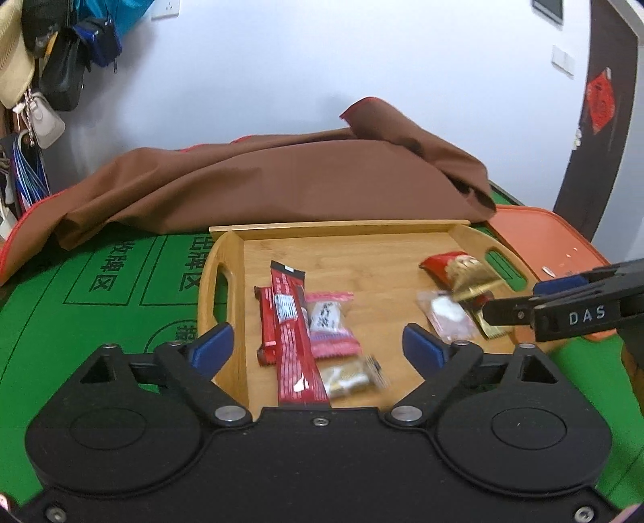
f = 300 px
[INFO] depth reading for the spot at (94, 135): 72 cm
[INFO] estimated depth of the spot at (118, 369): 7 cm
[INFO] farther from viewpoint the spot at (164, 314) vs the spot at (532, 308): the spot at (164, 314)
[INFO] depth of the spot at (539, 276): 36 cm
[INFO] camera range to the spot at (522, 332): 24 cm
[INFO] the spot at (155, 115) depth estimate: 74 cm
